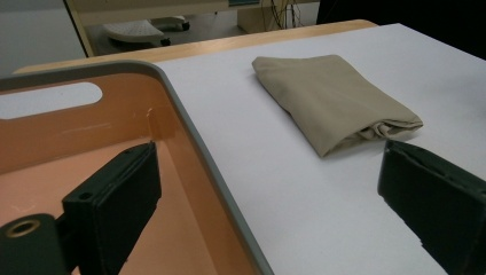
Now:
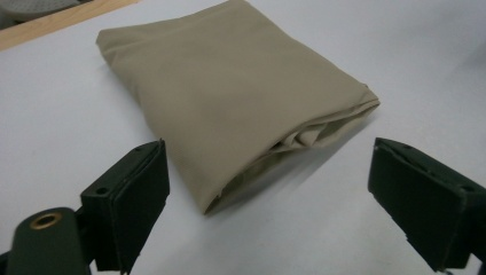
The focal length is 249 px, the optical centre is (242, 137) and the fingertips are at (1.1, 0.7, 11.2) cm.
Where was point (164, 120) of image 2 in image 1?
[303, 107]
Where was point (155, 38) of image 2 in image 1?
[290, 66]
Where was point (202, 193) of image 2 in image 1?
[326, 142]
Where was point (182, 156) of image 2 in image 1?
[317, 124]
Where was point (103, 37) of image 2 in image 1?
[259, 60]
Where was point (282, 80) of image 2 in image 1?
[365, 101]
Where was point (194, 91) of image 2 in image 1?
[317, 96]
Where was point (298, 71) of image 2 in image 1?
[374, 99]
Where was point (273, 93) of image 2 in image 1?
[362, 105]
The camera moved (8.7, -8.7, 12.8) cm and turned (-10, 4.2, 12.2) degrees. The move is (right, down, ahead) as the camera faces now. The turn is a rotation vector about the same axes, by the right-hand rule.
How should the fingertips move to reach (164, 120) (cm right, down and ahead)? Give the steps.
Match in image 1: (303, 107)
Lens distortion: small
With the camera's turn undone = (303, 107) rotated by (10, -4.2, -12.2) degrees = (274, 52)
Disparity in x = 274 − 164 = 110 px
Pixels from centre = 274 − 242 = 32 px
Depth = (focal length × move right − pixels from centre × move ahead) ÷ disparity = (249 × 8.7 − 32 × 12.8) ÷ 110 = (2166.3 − 409.6) ÷ 110 = 1756.7 ÷ 110 = 16.0 cm
Right of the camera = (x − centre x) × depth ÷ focal length = (164 − 242) × 16.0 ÷ 249 = -5.0 cm
Down from the camera = (y − centre y) × depth ÷ focal length = (120 − 137) × 16.0 ÷ 249 = -1.1 cm
Offset = (right, down, depth) − fingertips = (-5.0, -1.1, 16.0) − (1.1, 0.7, 11.2) = (-6.1, -1.8, 4.8) cm
If I closed now, would that point be between the fingertips? no
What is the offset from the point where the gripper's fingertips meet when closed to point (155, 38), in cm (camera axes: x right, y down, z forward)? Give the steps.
Match in image 1: (290, 66)
Lens distortion: small
With the camera's turn undone = (290, 66) rotated by (10, -4.2, -12.2) degrees = (252, 10)
Disparity in x = 252 − 155 = 97 px
Pixels from centre = 252 − 242 = 10 px
Depth = (focal length × move right − pixels from centre × move ahead) ÷ disparity = (249 × 8.7 − 10 × 12.8) ÷ 97 = (2166.3 − 128) ÷ 97 = 2038.3 ÷ 97 = 21.0 cm
Right of the camera = (x − centre x) × depth ÷ focal length = (155 − 242) × 21.0 ÷ 249 = -7.3 cm
Down from the camera = (y − centre y) × depth ÷ focal length = (38 − 137) × 21.0 ÷ 249 = -8.3 cm
Offset = (right, down, depth) − fingertips = (-7.3, -8.3, 21.0) − (1.1, 0.7, 11.2) = (-8.4, -9.0, 9.8) cm
If I closed now, would that point be between the fingertips? no
